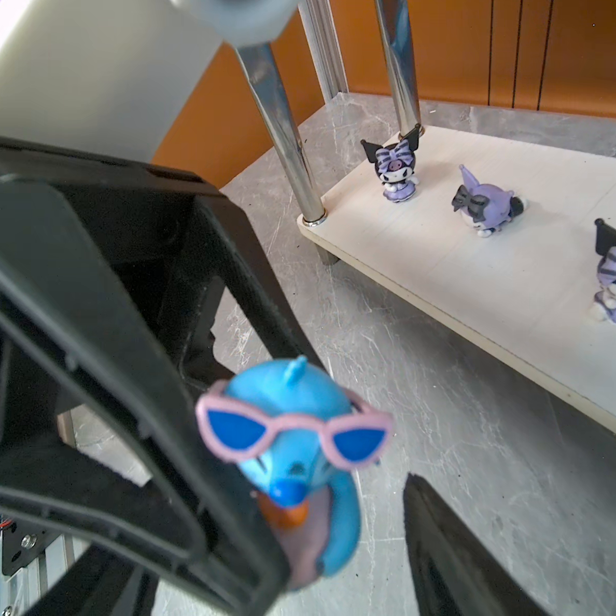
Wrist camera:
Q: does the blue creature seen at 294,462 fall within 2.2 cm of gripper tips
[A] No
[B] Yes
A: A
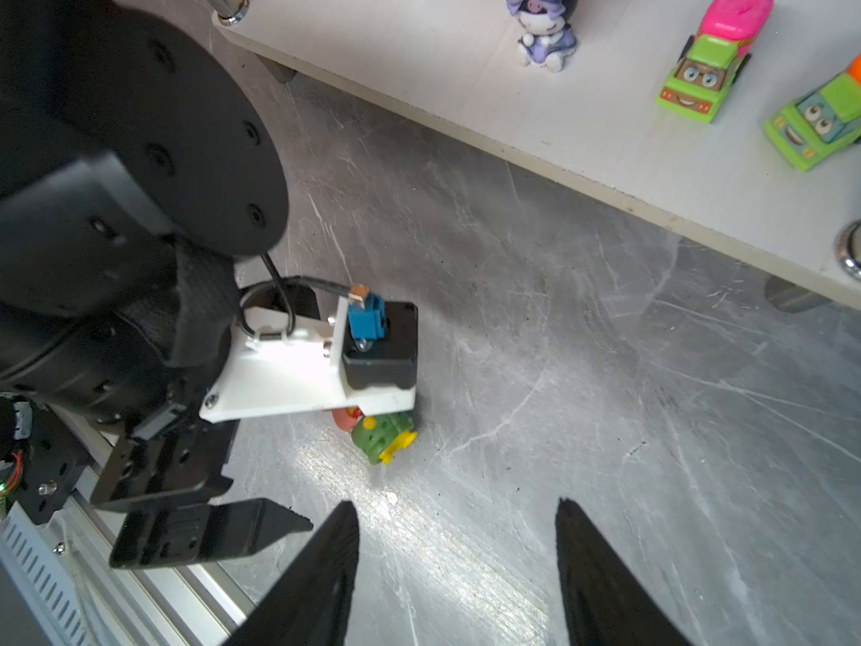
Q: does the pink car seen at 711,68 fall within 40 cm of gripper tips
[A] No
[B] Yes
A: B
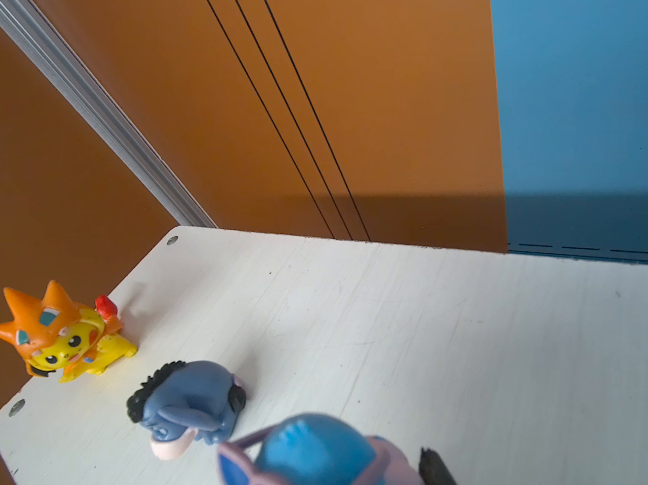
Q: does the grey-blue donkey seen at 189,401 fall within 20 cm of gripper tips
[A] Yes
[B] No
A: A
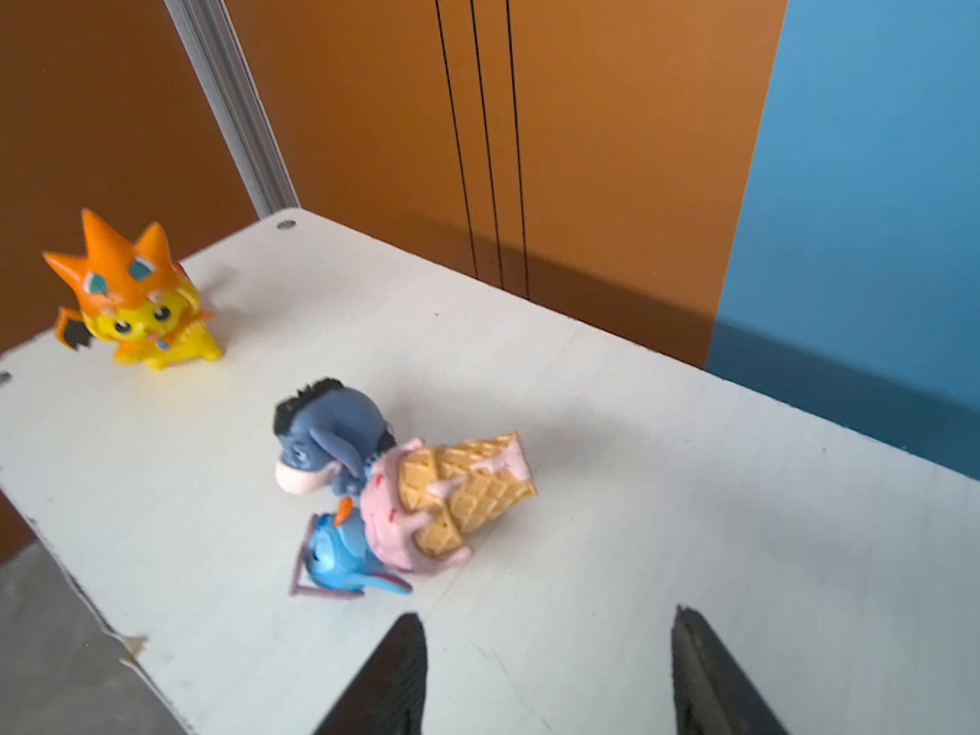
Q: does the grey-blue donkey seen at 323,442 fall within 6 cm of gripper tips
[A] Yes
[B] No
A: B
